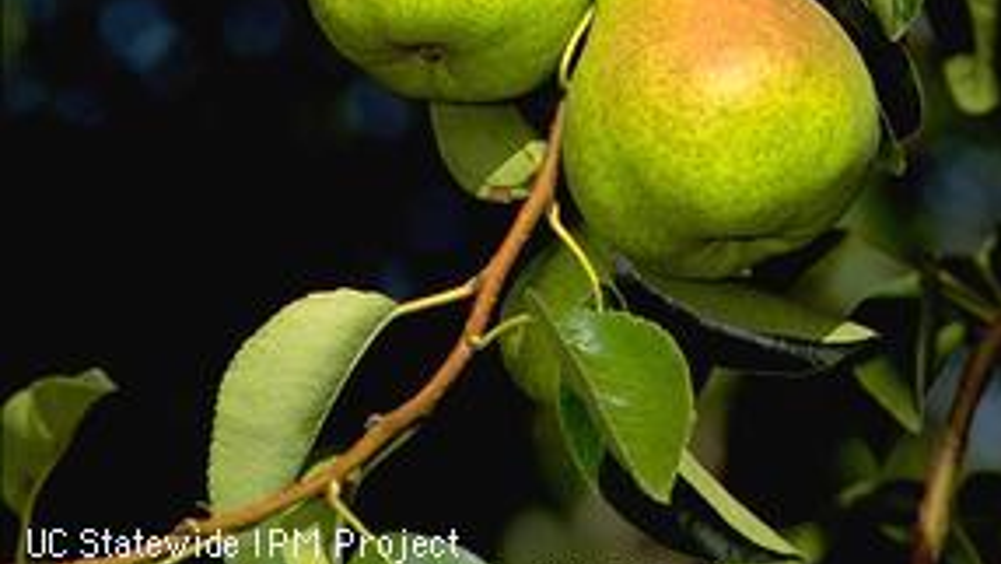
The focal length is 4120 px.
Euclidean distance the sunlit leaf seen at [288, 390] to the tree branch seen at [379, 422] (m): 0.034
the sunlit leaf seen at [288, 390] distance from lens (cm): 91.9
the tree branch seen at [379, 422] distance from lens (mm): 892
